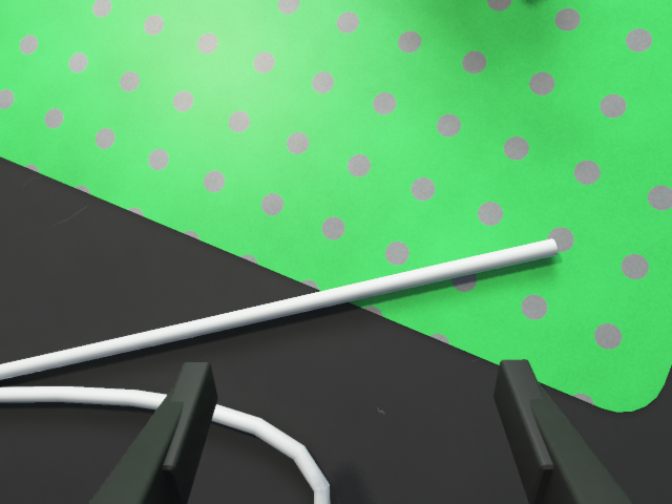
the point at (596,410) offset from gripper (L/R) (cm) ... 7.4 right
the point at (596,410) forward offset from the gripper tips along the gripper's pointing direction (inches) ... 1.0
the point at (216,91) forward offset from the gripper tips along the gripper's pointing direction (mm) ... 99
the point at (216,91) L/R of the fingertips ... left
